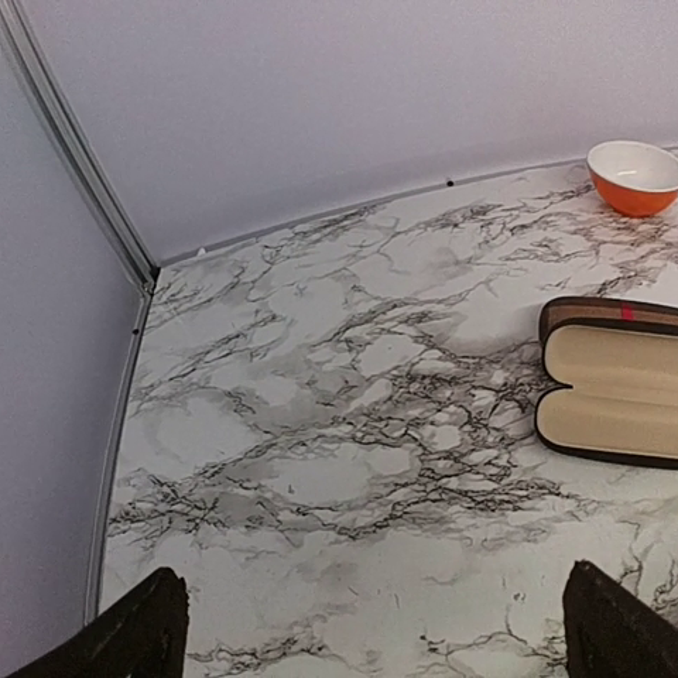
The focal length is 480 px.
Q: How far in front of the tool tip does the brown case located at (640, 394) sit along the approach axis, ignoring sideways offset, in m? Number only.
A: 0.209
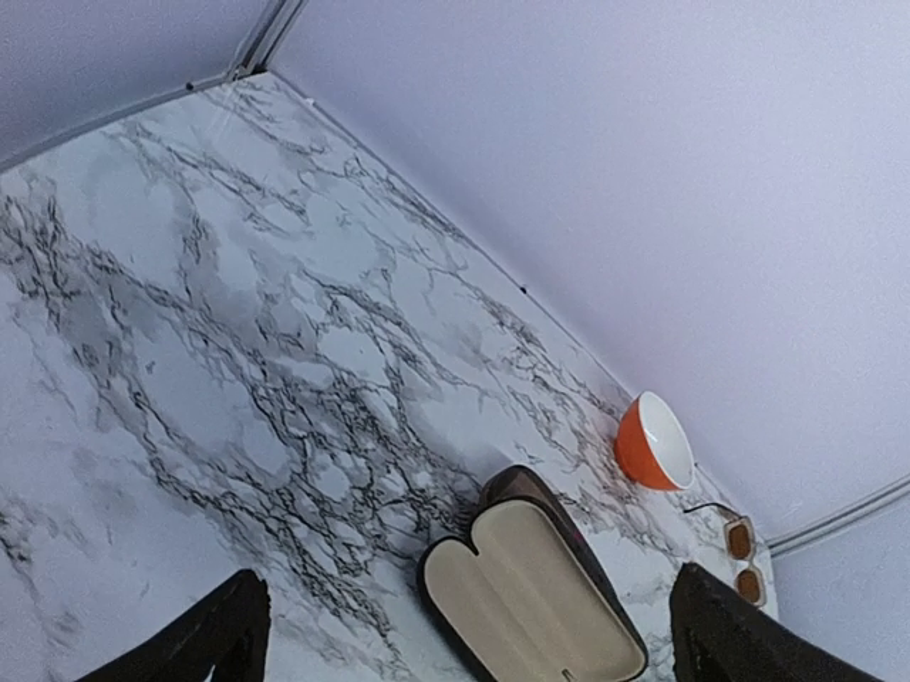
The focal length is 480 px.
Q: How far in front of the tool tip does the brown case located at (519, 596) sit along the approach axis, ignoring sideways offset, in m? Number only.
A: 0.128
